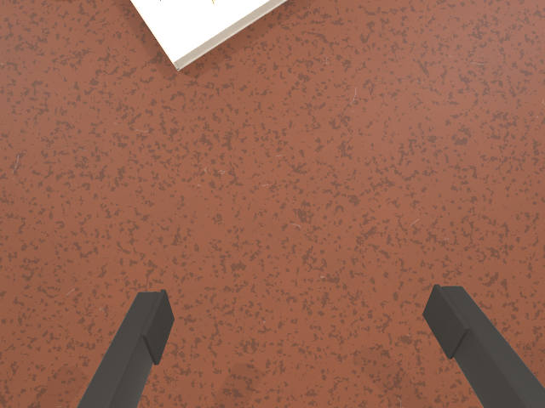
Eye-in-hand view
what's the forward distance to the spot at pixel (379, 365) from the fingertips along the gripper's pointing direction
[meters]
Close to 0.03 m.
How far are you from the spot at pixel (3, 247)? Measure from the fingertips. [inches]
Around 9 in to the spot at pixel (3, 247).
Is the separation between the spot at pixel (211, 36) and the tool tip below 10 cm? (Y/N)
N
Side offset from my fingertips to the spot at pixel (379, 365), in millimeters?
64 mm right.
